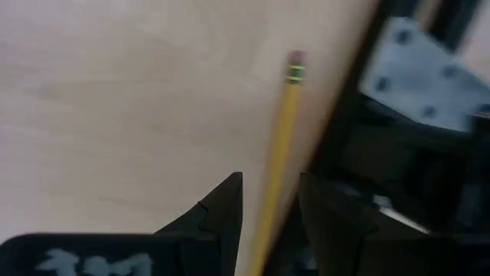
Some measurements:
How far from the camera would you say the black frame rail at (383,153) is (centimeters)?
The black frame rail at (383,153) sits about 15.0 cm away.
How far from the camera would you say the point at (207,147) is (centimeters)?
The point at (207,147) sits about 15.4 cm away.
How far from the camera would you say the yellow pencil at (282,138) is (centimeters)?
The yellow pencil at (282,138) sits about 17.0 cm away.
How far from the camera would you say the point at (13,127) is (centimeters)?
The point at (13,127) sits about 11.8 cm away.
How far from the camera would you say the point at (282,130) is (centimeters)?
The point at (282,130) sits about 16.8 cm away.
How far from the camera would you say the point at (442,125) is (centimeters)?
The point at (442,125) sits about 18.3 cm away.
